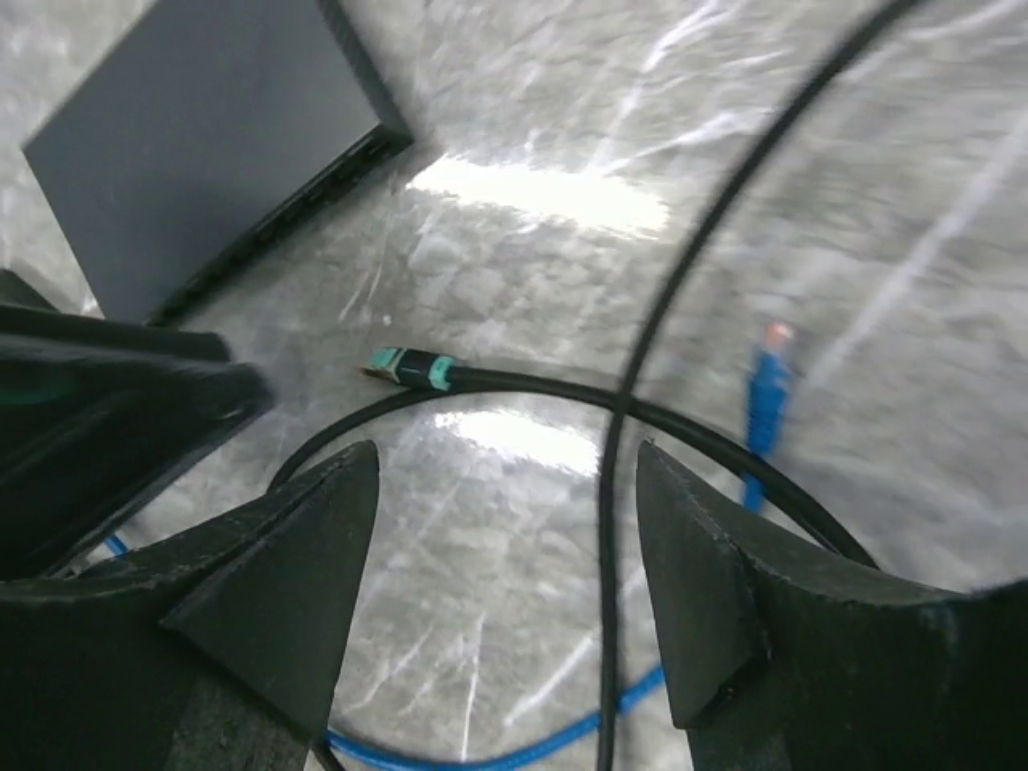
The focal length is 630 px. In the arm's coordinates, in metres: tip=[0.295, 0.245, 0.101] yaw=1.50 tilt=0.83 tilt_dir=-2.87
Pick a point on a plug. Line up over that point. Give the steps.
Plug: at (405, 371)
Going straight down, the gripper lands at: (594, 411)
Offset right in the image: about -0.071 m
Offset up in the image: about 0.013 m
Image right, in the arm's axes = (cos(yaw), sin(yaw)) = (cos(1.50), sin(1.50)) = (0.071, 0.997)
Image up, in the arm's axes = (-sin(yaw), cos(yaw)) = (-0.997, 0.071)
Move = offset right * image right + offset up * image up = -0.071 * (0.071, 0.997) + 0.013 * (-0.997, 0.071) = (-0.018, -0.070) m
New position = tip + move = (0.295, 0.245) + (-0.018, -0.070) = (0.277, 0.175) m
Distance to move = sqrt((-0.018)^2 + (-0.070)^2) = 0.072 m
Lined up to begin with (within 0.02 m)? 0.072 >= 0.02, so no
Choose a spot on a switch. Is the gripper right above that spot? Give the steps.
Switch: at (209, 145)
Going straight down, the gripper lands at: (594, 411)
Offset right in the image: about -0.148 m
Offset up in the image: about 0.101 m
Image right, in the arm's axes = (cos(yaw), sin(yaw)) = (cos(1.50), sin(1.50)) = (0.071, 0.997)
Image up, in the arm's axes = (-sin(yaw), cos(yaw)) = (-0.997, 0.071)
Move = offset right * image right + offset up * image up = -0.148 * (0.071, 0.997) + 0.101 * (-0.997, 0.071) = (-0.111, -0.140) m
New position = tip + move = (0.295, 0.245) + (-0.111, -0.140) = (0.184, 0.105) m
Distance to move = sqrt((-0.111)^2 + (-0.140)^2) = 0.179 m
Lined up (within 0.02 m)? 0.179 >= 0.02, so no
